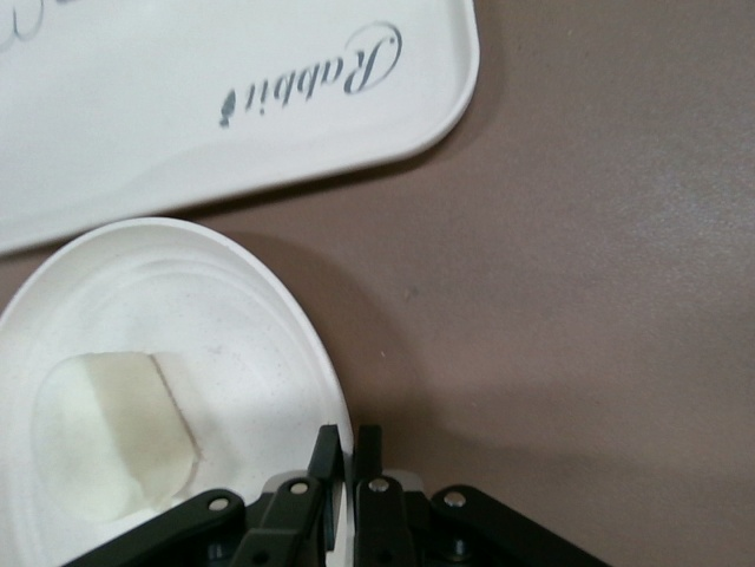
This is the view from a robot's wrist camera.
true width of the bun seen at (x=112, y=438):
6.3 cm
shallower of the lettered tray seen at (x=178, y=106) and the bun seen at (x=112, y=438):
the bun
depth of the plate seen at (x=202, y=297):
19.0 cm
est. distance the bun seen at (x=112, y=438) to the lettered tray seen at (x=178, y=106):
14.8 cm
